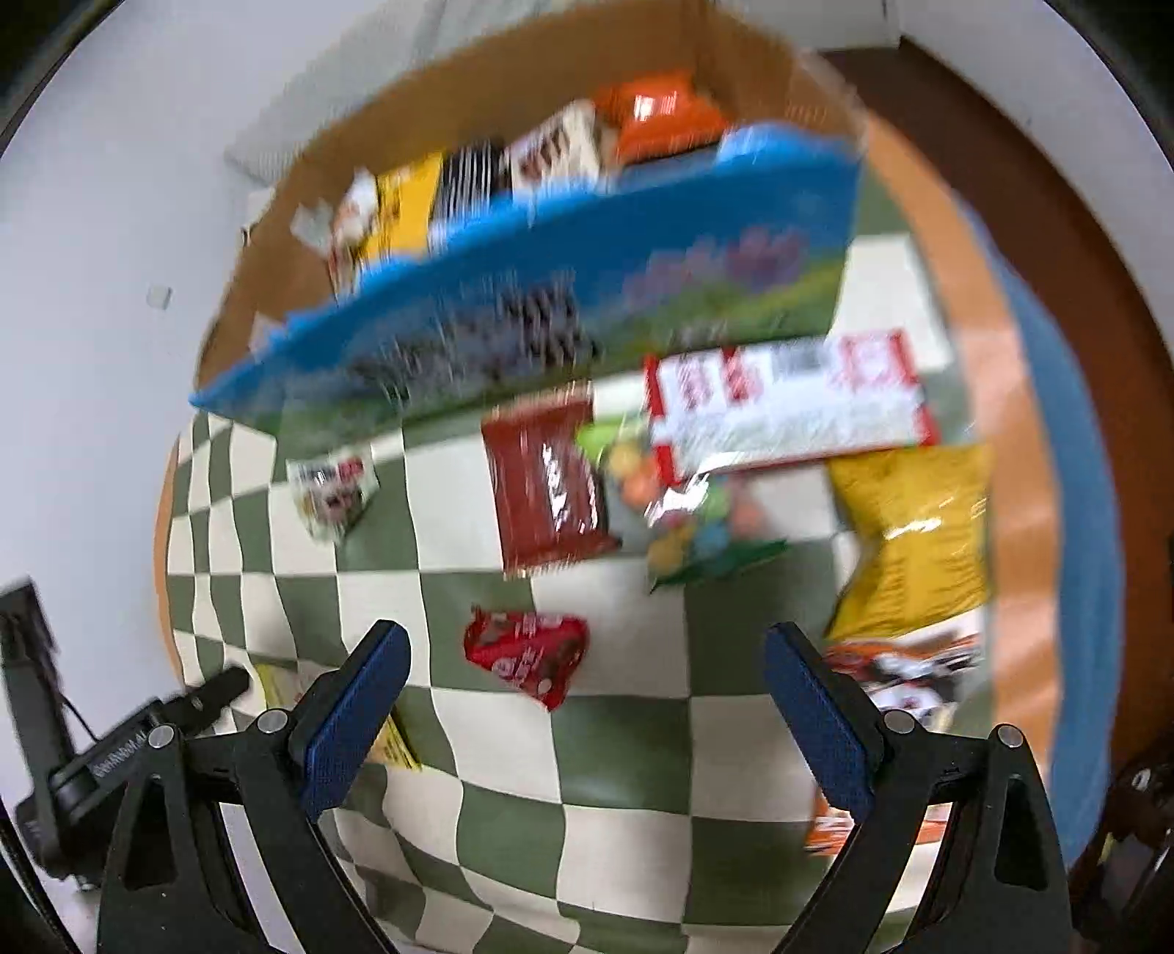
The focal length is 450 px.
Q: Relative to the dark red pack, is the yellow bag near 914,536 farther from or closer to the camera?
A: Closer.
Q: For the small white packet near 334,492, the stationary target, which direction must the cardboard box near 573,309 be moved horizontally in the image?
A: Left.
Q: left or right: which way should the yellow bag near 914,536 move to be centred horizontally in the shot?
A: Left.
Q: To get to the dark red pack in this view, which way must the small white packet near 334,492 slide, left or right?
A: Right.
